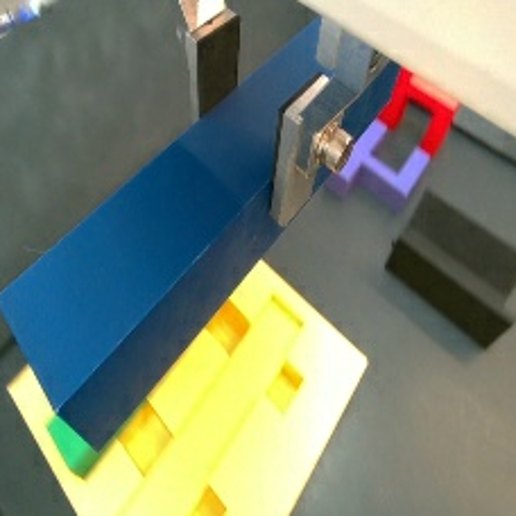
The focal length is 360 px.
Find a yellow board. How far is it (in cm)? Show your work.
Position in the image: (241, 424)
Opposite edges: (62, 485), (357, 352)
Span in pixels = √((357 − 62)² + (485 − 352)²) = 324 px
Actual span ≈ 26.4 cm
Depth = focal length × actual span ÷ span in pixels = 360 × 26.4 ÷ 324 = 29.3 cm
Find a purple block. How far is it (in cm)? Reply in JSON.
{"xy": [394, 186], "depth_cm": 44.1}
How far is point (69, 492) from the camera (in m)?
0.278
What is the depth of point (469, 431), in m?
0.340
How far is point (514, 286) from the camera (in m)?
0.390
